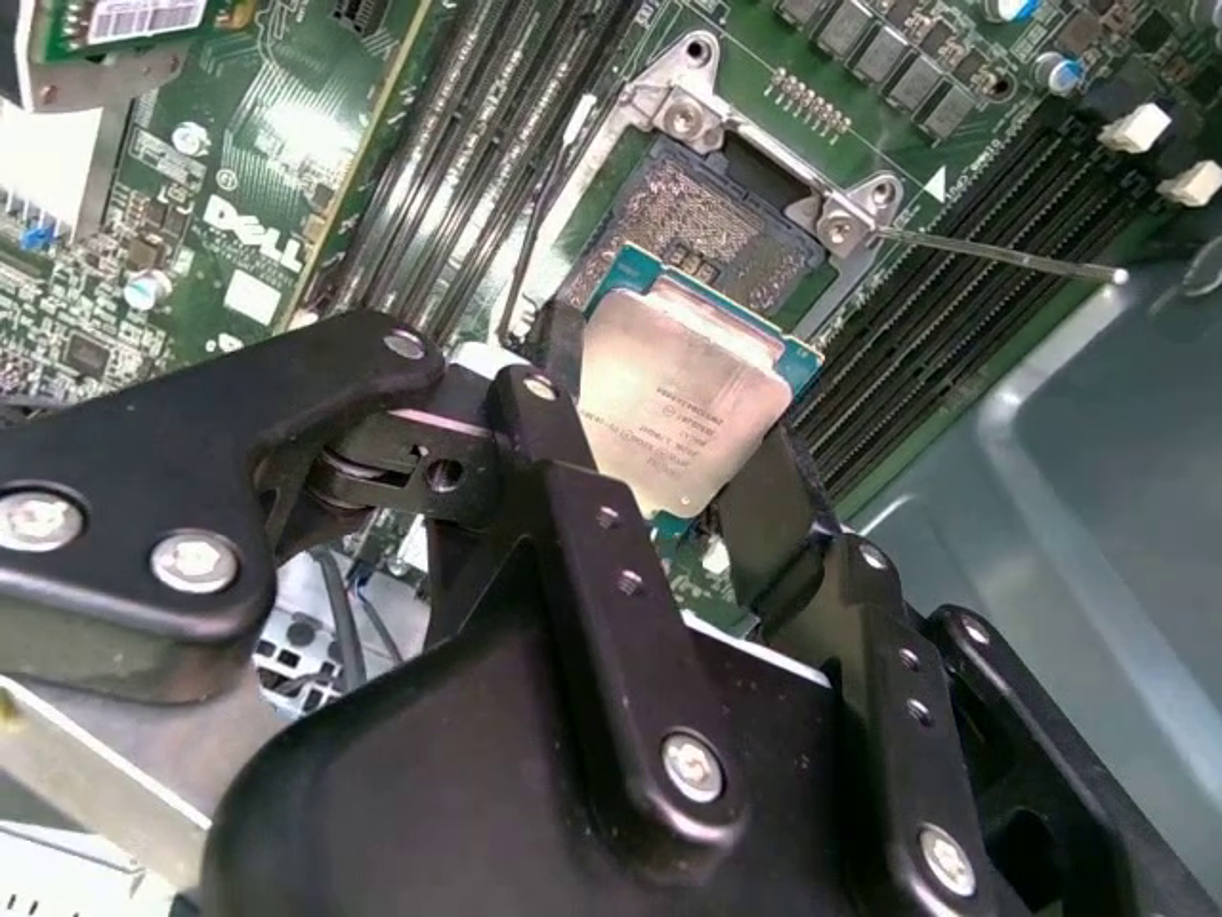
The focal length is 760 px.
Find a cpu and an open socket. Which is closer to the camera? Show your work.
Cpu: at (678, 392), depth ≈ 14.6 cm
Open socket: at (736, 213), depth ≈ 18.6 cm
Comparison: 14.6 < 18.6
Closer to the camera: cpu
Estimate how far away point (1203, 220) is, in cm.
17.7
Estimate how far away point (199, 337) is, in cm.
21.5
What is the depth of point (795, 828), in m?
0.070
